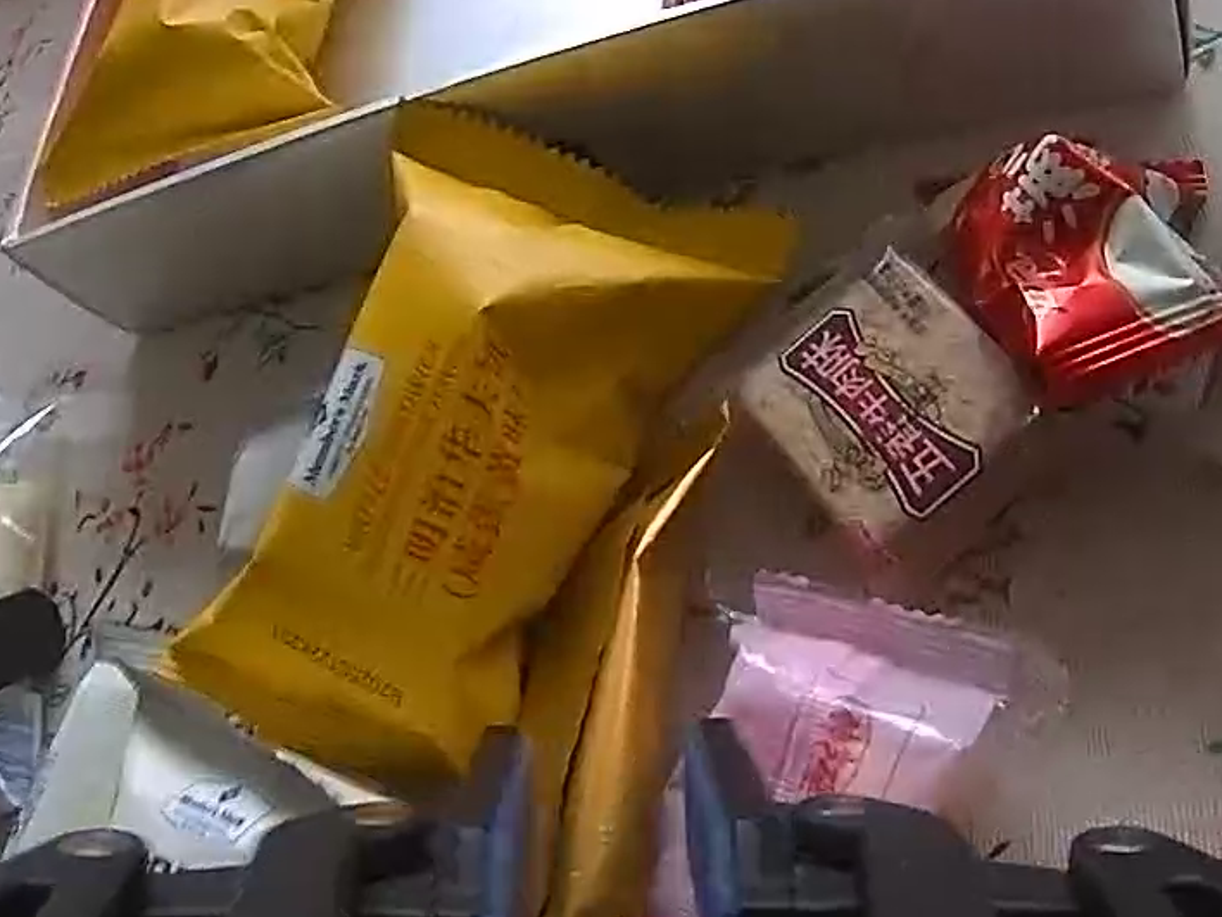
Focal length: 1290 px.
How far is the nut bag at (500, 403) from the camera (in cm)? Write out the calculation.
Real size ~ 10.7 cm
Endpoints: (343, 769), (600, 173)
Size in the image = sqrt((600 - 343)**2 + (769 - 173)**2) = 649 px
Depth = focal length * real size / size in the image = 1290 * 10.7 / 649 = 21.3 cm
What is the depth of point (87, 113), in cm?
27.4
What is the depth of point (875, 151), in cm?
22.7
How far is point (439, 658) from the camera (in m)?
0.192
